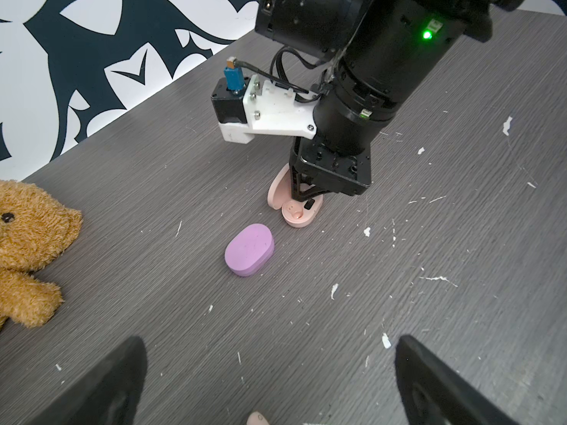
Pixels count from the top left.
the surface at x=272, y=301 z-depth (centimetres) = 27.9
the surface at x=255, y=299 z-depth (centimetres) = 28.2
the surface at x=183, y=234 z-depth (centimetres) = 34.0
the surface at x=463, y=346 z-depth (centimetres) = 23.8
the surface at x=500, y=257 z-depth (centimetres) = 27.1
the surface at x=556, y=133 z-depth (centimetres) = 33.7
